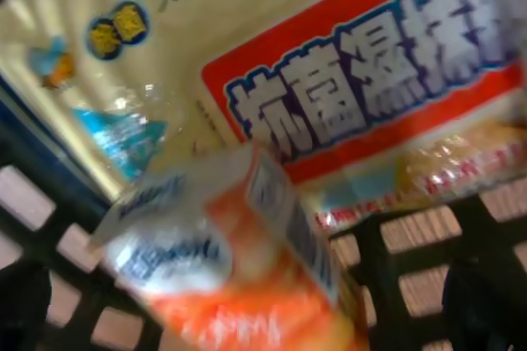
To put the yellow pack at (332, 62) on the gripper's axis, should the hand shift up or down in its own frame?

up

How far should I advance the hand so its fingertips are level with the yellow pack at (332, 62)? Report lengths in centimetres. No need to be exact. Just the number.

2

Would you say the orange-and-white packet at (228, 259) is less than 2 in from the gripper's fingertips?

Yes

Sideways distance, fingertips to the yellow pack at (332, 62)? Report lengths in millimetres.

24 right

